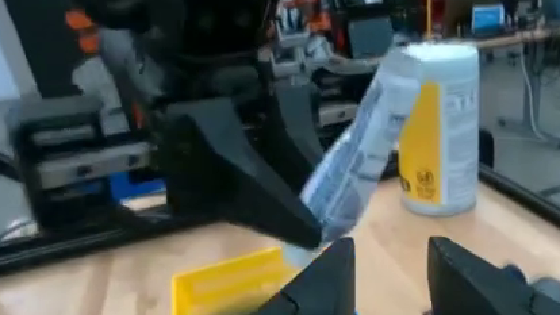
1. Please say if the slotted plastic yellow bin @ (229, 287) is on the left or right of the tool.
From what I can see, left.
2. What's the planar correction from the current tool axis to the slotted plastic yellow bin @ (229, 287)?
Shift 13cm left and 20cm down.
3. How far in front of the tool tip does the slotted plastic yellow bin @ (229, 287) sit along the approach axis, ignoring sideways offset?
Around 28cm forward.
